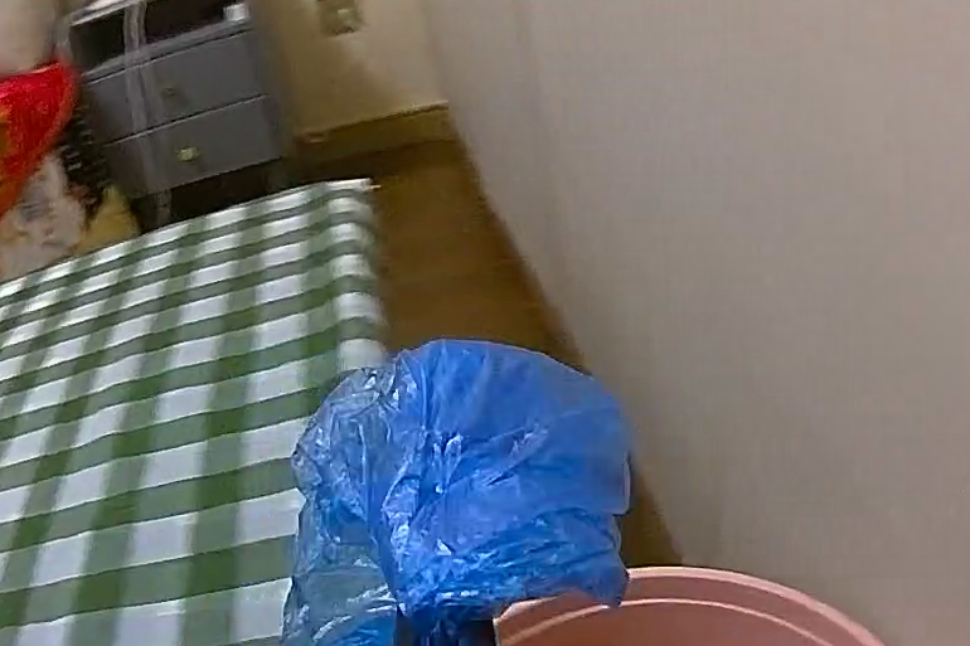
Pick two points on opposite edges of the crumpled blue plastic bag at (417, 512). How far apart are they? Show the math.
Real span ≈ 5.9 cm
Opposite edges: (292, 561), (629, 431)
Span in pixels = √((629 − 292)² + (561 − 431)²) = 361 px
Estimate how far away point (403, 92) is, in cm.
161.2
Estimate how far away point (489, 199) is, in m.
1.287
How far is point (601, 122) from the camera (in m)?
0.559
